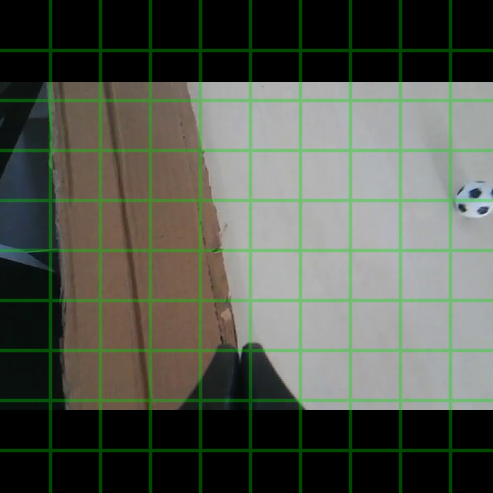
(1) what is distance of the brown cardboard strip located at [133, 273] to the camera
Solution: about 31.1 cm
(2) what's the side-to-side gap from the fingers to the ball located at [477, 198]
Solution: 24.5 cm to the right
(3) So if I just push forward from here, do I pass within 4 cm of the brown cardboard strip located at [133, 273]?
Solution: no
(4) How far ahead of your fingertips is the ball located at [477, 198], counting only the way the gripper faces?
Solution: about 32.0 cm
